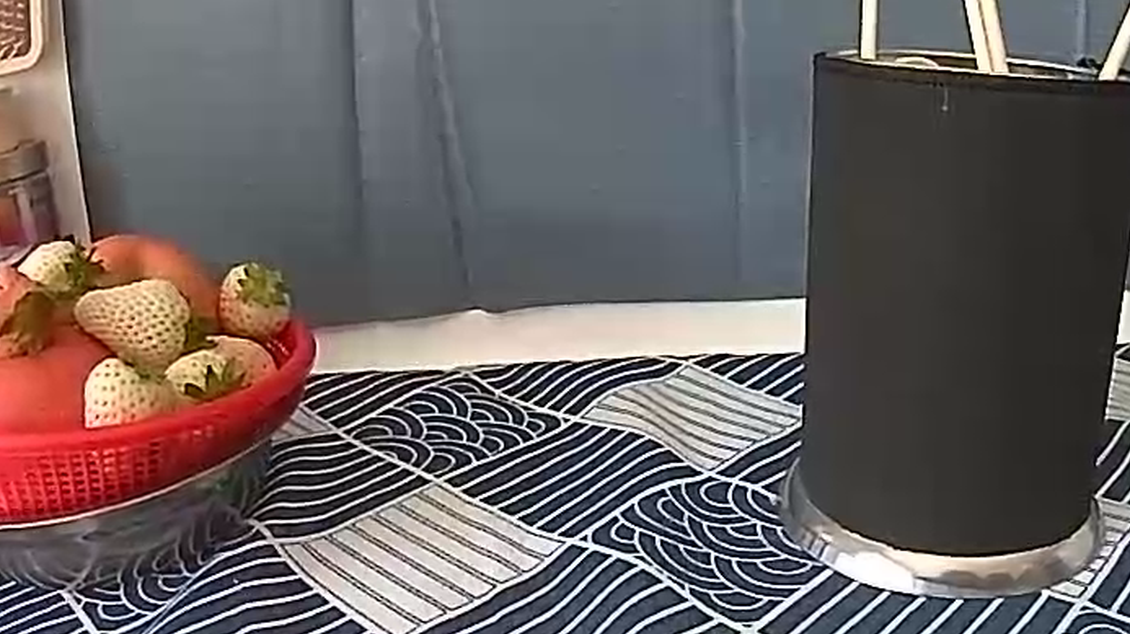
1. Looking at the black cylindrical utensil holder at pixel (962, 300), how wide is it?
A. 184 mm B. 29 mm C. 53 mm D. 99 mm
D. 99 mm
